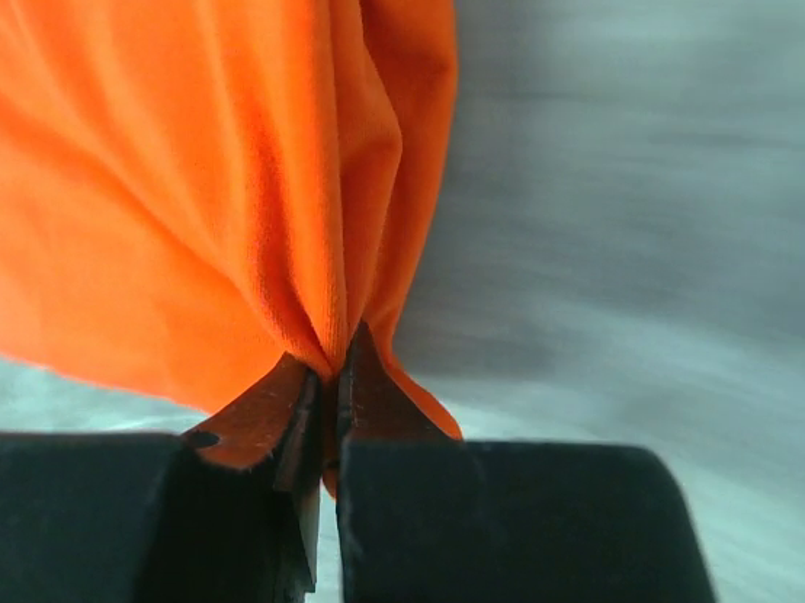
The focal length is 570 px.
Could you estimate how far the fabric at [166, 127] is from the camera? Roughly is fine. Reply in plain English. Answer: Close to 6 inches.
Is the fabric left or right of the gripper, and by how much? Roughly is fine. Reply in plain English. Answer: Should be 2 inches to the left.
